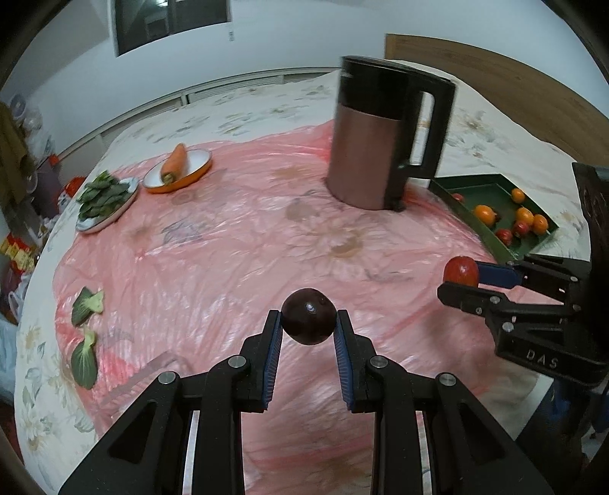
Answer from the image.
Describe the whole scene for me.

A black gripper holds a dark round fruit over a surface covered with a floral cloth and a pink plastic sheet, while a second gripper on the right holds a small red fruit or vegetable. Farther back are a plate with leafy greens, a plate with a carrot, a large black and brownish-pink jug, and a green tray of small orange and red fruits. Two loose green leafy pieces lie on the left side of the sheet.

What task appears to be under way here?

Picking up and sorting produce

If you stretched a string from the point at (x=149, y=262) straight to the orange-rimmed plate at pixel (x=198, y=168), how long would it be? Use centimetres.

25.9

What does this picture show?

It shows two black grippers holding round produce above a pink plastic sheet, with plates of vegetables, a jug and a green tray of fruit around them.

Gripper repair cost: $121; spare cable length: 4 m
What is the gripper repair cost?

$121

